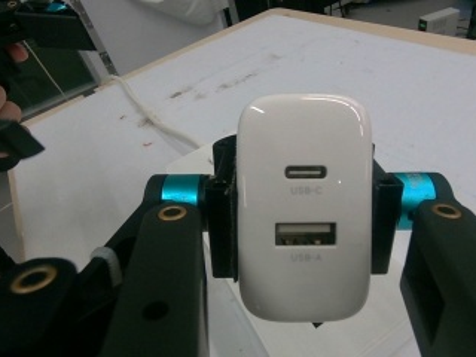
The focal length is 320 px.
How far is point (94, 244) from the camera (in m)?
0.278
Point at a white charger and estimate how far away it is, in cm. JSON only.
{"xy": [305, 134], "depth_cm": 8.2}
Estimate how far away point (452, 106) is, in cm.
31.6
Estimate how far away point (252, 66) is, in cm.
48.0
